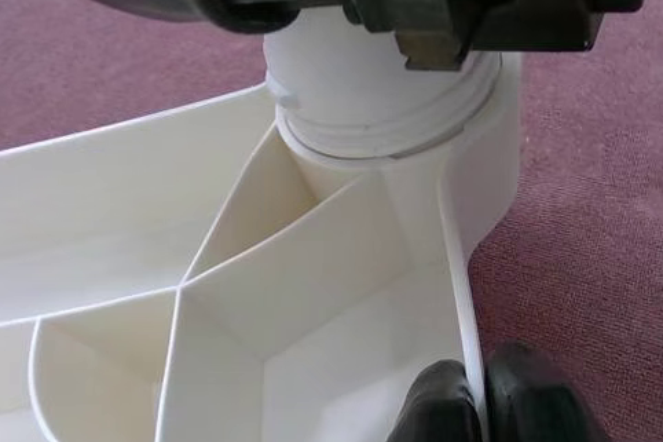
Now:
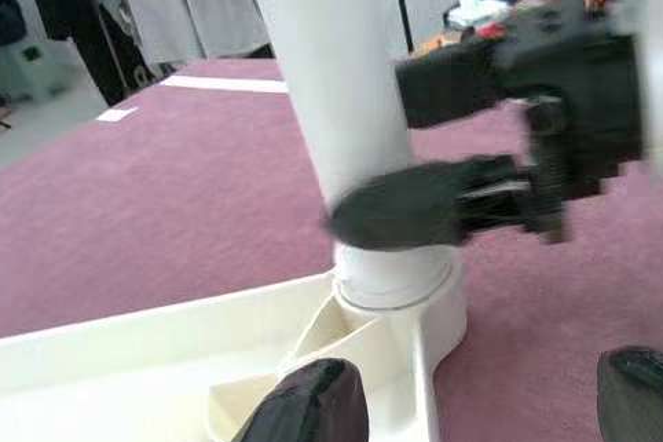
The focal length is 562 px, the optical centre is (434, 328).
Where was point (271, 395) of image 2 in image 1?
on the gripper
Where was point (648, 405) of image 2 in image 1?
on the gripper
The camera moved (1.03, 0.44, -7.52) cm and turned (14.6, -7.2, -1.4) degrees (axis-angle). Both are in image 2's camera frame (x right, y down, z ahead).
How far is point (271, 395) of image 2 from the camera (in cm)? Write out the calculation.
Match in image 1: it moves with the camera, so can't triangulate
Depth ≈ 8.0 cm
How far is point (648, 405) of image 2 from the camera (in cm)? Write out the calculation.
Match in image 1: it moves with the camera, so can't triangulate
Depth ≈ 7.8 cm
